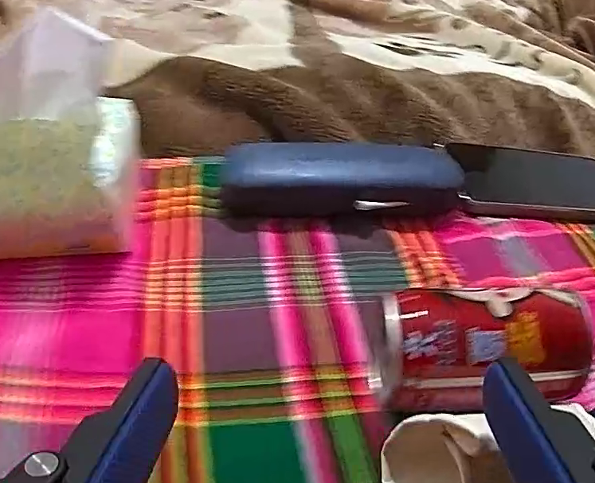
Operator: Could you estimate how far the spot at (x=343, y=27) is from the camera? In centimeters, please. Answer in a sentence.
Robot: From the viewpoint of this photo, the spot at (x=343, y=27) is 79.7 centimeters away.
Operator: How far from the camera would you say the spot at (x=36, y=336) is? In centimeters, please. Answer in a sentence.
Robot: Along the camera's viewing axis, the spot at (x=36, y=336) is 20.6 centimeters out.
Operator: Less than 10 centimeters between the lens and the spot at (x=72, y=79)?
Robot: Nope.
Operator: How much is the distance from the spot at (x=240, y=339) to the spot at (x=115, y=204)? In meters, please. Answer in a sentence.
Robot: The 3D distance between the spot at (x=240, y=339) and the spot at (x=115, y=204) comes to 0.093 meters.
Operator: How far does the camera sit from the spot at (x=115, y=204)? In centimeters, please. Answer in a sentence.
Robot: The spot at (x=115, y=204) lies at roughly 23.8 centimeters from the camera.
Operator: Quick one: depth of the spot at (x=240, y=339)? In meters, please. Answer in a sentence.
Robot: The depth of the spot at (x=240, y=339) is 0.219 meters.
